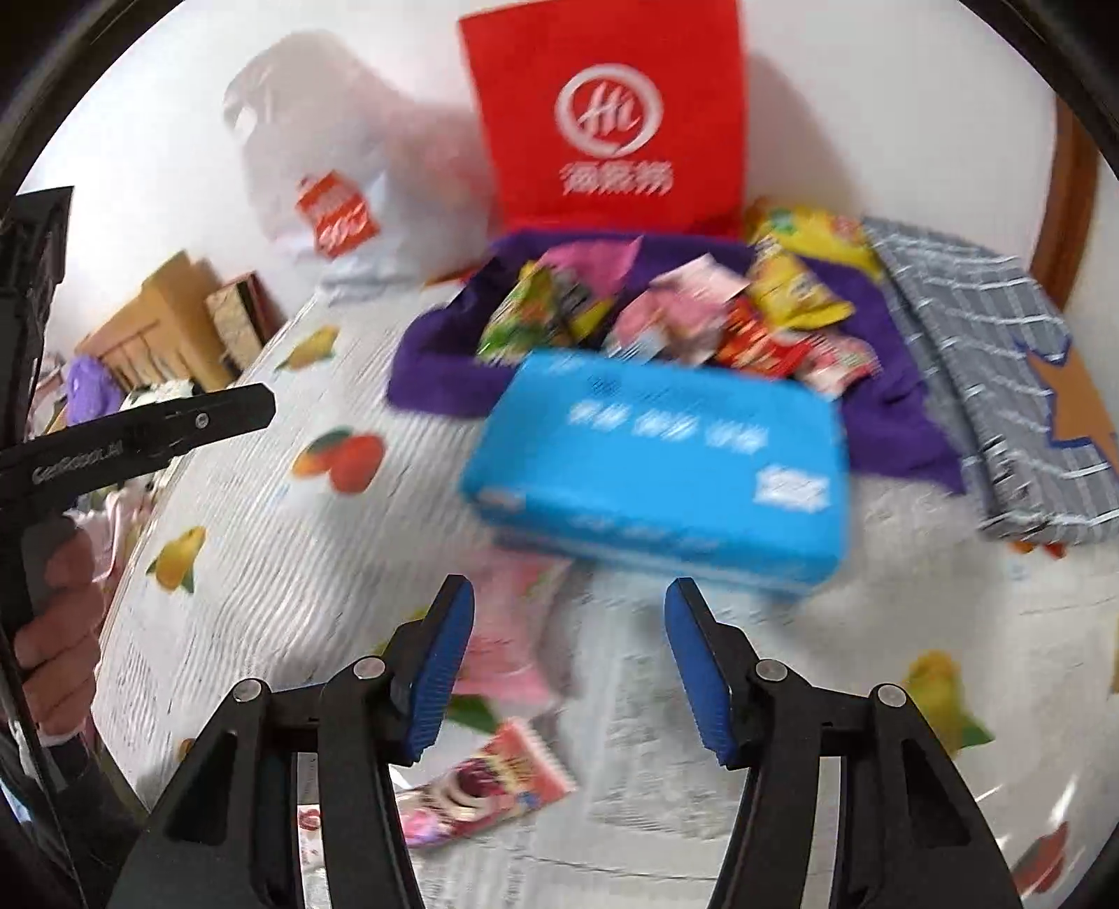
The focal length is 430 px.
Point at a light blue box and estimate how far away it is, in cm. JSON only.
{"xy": [658, 469], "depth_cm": 15.9}
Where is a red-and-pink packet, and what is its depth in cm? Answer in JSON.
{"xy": [483, 784], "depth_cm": 12.6}
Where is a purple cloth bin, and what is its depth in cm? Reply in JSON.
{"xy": [434, 364], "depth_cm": 25.4}
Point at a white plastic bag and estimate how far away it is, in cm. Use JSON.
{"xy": [329, 182], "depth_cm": 29.0}
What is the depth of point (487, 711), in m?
0.163
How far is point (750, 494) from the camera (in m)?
0.148
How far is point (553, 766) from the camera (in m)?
0.138
